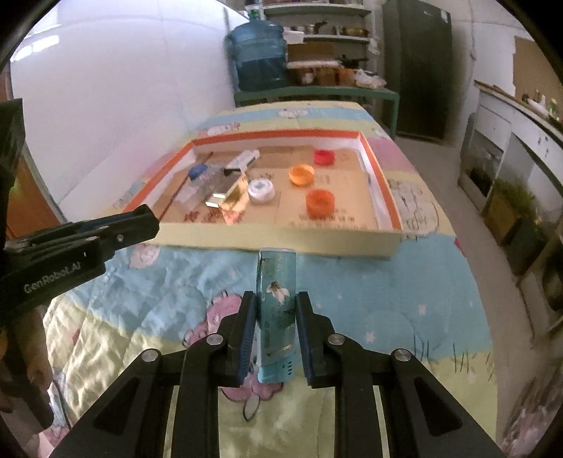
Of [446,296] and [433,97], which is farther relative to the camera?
[433,97]

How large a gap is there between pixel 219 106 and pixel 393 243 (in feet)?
2.808

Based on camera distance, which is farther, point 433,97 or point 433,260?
point 433,97

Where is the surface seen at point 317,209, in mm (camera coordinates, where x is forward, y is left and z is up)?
(207, -39, 31)

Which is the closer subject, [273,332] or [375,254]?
[273,332]

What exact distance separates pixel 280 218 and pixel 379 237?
0.099 meters

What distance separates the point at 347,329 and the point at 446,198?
4.393 feet

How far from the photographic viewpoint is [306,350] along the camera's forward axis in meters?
0.072

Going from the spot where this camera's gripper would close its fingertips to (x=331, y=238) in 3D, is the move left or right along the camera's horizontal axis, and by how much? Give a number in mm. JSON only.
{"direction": "right", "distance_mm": 40}

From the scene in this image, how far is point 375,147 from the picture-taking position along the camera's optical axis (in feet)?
1.068

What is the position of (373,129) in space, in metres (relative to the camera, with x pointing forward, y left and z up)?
(0.396, -0.210, 0.245)

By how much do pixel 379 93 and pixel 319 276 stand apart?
1.032m

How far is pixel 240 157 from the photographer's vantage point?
292 mm

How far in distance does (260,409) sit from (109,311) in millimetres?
168

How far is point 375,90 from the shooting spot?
772 millimetres

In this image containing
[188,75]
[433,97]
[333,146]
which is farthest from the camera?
[433,97]

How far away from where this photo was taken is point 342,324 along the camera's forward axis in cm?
14.0

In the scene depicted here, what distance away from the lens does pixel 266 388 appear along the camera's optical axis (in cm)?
11.5

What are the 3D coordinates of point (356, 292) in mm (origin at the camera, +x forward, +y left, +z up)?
(155, -60, -39)

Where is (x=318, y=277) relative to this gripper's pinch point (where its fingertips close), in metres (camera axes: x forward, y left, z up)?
(0.038, -0.031, 0.008)

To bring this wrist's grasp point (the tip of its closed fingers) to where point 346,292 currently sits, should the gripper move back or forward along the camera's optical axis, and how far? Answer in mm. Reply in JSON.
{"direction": "forward", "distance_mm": 27}

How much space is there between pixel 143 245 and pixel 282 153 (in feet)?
0.779

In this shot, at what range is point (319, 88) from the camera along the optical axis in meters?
0.806

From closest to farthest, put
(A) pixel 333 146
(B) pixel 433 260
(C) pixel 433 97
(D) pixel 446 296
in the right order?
(D) pixel 446 296
(B) pixel 433 260
(A) pixel 333 146
(C) pixel 433 97

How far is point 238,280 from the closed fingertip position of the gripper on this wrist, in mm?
55

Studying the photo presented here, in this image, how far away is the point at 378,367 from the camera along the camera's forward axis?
2.40 inches

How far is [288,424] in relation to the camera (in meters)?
0.097
